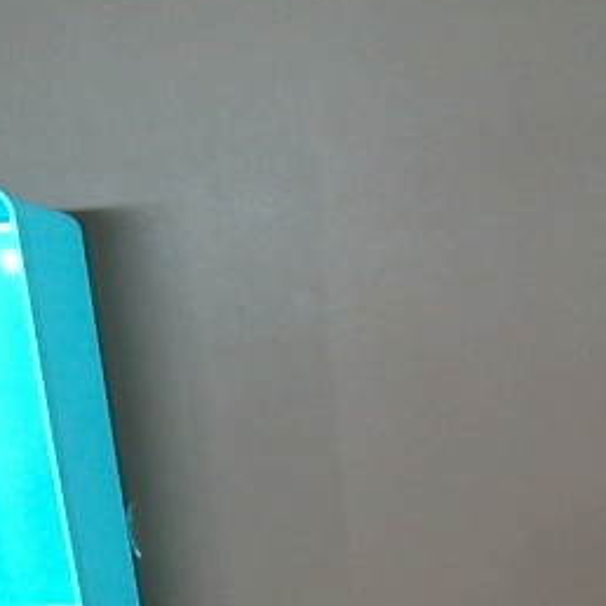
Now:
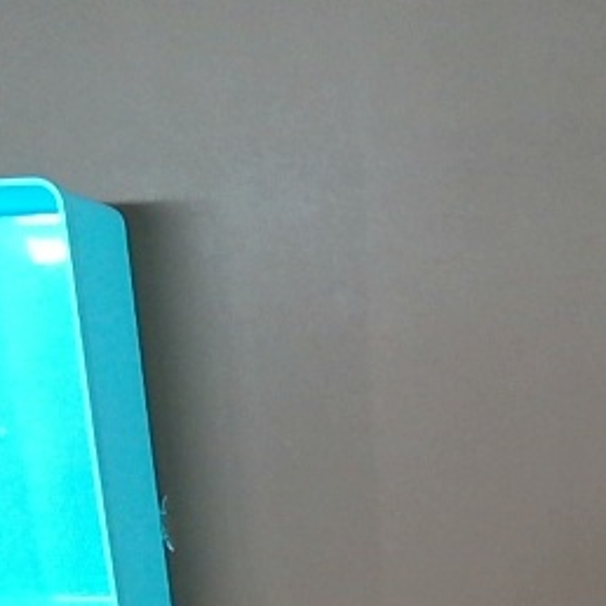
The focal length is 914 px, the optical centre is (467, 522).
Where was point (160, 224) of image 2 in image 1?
[117, 230]
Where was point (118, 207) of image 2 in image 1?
[74, 215]
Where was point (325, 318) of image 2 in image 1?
[285, 320]
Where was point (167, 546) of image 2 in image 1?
[135, 552]
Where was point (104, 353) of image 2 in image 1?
[63, 361]
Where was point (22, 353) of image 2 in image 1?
out of view
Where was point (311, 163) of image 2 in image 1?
[265, 165]
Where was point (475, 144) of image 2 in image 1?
[429, 143]
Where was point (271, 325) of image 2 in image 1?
[231, 329]
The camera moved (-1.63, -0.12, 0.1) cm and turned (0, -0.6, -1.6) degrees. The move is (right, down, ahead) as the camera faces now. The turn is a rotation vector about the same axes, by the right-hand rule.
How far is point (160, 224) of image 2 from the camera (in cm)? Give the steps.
Same point in image 1: (117, 230)
Lens distortion: small
Without the rotation = (117, 230) rotated by (0, 0.6, 1.6) degrees = (136, 222)
Parallax in x = 136 − 160 = -24 px
Pixels from centre = 136 − 467 = -331 px
Depth = (focal length × move right − pixels from centre × move ahead) / parallax = (914 × (-1.63) − (-331) × 0.1) / (-24) = (-1489.82 − (-33.1)) / (-24) = -1456.72 / (-24) = 60.7 cm
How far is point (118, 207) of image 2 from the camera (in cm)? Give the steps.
Same point in image 1: (74, 215)
Lens distortion: small
Without the rotation = (74, 215) rotated by (0, 0.6, 1.6) degrees = (94, 206)
Parallax in x = 94 − 118 = -24 px
Pixels from centre = 94 − 467 = -373 px
Depth = (focal length × move right − pixels from centre × move ahead) / parallax = (914 × (-1.63) − (-373) × 0.1) / (-24) = (-1489.82 − (-37.3)) / (-24) = -1452.52 / (-24) = 60.5 cm
